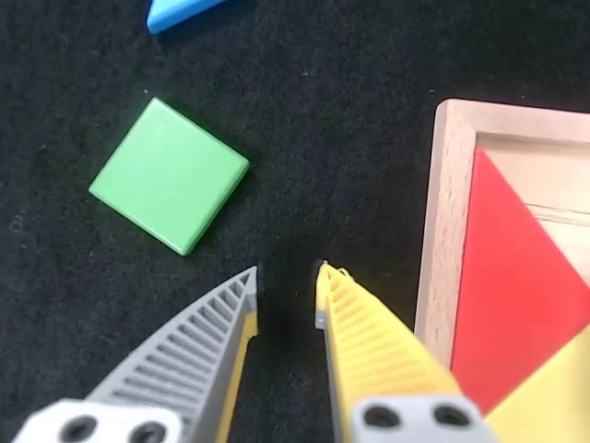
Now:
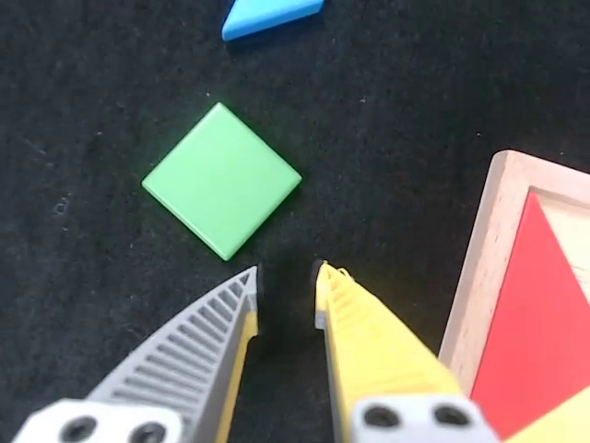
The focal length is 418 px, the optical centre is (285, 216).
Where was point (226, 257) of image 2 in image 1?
[183, 252]
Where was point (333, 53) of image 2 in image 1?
[267, 30]
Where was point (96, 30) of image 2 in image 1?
[26, 45]
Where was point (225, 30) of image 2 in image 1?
[150, 23]
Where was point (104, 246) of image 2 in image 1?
[64, 258]
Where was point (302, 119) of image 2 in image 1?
[245, 102]
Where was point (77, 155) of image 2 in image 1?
[25, 171]
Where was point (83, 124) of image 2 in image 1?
[26, 139]
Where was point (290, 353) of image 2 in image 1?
[266, 340]
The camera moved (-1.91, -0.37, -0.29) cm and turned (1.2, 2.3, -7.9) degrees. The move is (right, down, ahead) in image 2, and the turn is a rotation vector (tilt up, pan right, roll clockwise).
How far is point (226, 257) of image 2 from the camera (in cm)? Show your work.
Same point in image 1: (183, 252)
Lens distortion: small
With the camera's turn undone = (183, 252) rotated by (-1.2, -2.3, 7.9) degrees = (160, 246)
Shift in x = 160 - 226 = -66 px
Pixels from centre = 160 - 285 = -125 px
Depth = (focal length · move right - pixels from centre · move ahead) / shift = (418 · (-1.91) - (-125) · (-0.29)) / (-66) = (-798.38 - 36.25) / (-66) = -834.63 / (-66) = 12.6 cm
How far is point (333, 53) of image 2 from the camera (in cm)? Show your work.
Same point in image 1: (267, 30)
Lens distortion: small
With the camera's turn undone = (267, 30) rotated by (-1.2, -2.3, 7.9) degrees = (275, 38)
Shift in x = 275 - 333 = -58 px
Pixels from centre = 275 - 285 = -10 px
Depth = (focal length · move right - pixels from centre · move ahead) / shift = (418 · (-1.91) - (-10) · (-0.29)) / (-58) = (-798.38 - 2.9) / (-58) = -801.28 / (-58) = 13.8 cm
